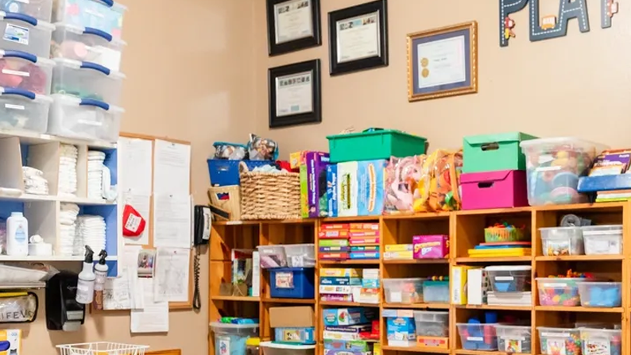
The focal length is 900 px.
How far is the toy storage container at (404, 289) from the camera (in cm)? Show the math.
Edge pixels: (382, 291), (422, 291)
Physical span ≈ 17.8 cm
Span in the image = 422 − 382 = 40 px
Distance from the camera = focal length × physical span / span in the image = 900 × 17.8 / 40 = 400.5 cm
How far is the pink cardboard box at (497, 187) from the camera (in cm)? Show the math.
Edge pixels: (459, 192), (526, 188)
Physical span ≈ 28.0 cm
Span in the image = √((526 − 459)² + (192 − 188)²) = 67 px
Distance from the camera = focal length × physical span / span in the image = 900 × 28.0 / 67 = 376.1 cm
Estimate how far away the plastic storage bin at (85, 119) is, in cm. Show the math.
Edge pixels: (49, 113), (120, 123)
Physical span ≈ 30.2 cm
Span in the image = √((120 − 49)² + (123 − 113)²) = 72 px
Distance from the camera = focal length × physical span / span in the image = 900 × 30.2 / 72 = 377.5 cm
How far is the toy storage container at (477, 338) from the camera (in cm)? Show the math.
Edge pixels: (458, 336), (496, 336)
Physical span ≈ 16.3 cm
Span in the image = 496 − 458 = 38 px
Distance from the camera = focal length × physical span / span in the image = 900 × 16.3 / 38 = 386.1 cm
